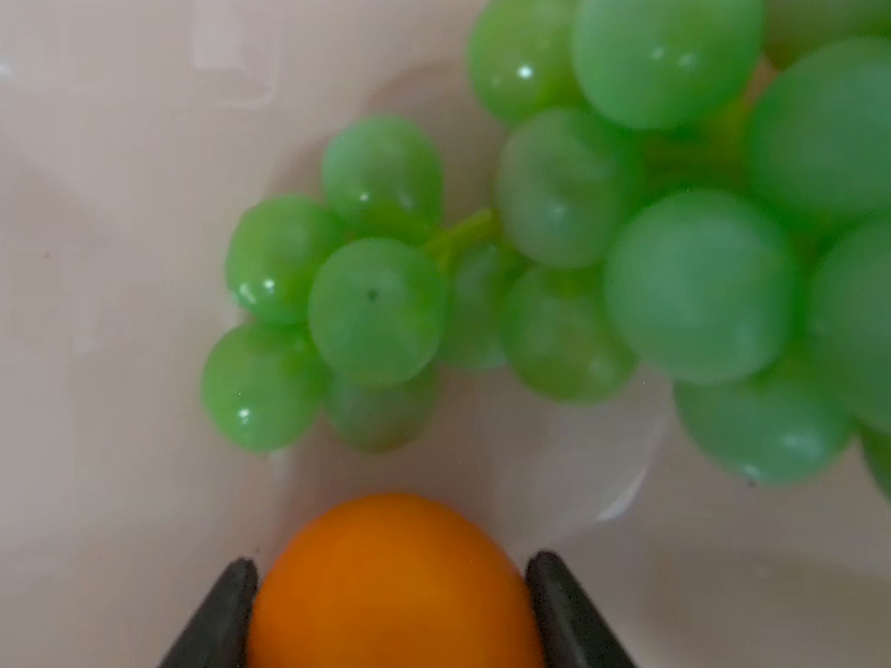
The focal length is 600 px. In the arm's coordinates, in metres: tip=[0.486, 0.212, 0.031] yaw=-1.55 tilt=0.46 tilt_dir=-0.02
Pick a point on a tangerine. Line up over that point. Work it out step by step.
Tangerine: at (396, 646)
Going straight down, the gripper lands at: (401, 597)
Error right in the picture ≈ -0.002 m
Error up in the picture ≈ 0.007 m, ignoring height (the point only appears below the landing spot because of the viewpoint)
Picture right, in the arm's axes = (cos(yaw), sin(yaw)) = (cos(-1.55), sin(-1.55)) = (0.021, -1.000)
Picture up, in the arm's axes = (-sin(yaw), cos(yaw)) = (1.000, 0.021)
Move = error right × picture right + error up × picture up = -0.002 × (0.021, -1.000) + 0.007 × (1.000, 0.021) = (0.007, 0.002) m
New position = tip + move = (0.486, 0.212) + (0.007, 0.002) = (0.493, 0.214) m
Length of the move = √(0.007² + 0.002²) = 0.007 m
Lined up already (within 0.02 m)? 0.007 < 0.02, so yes
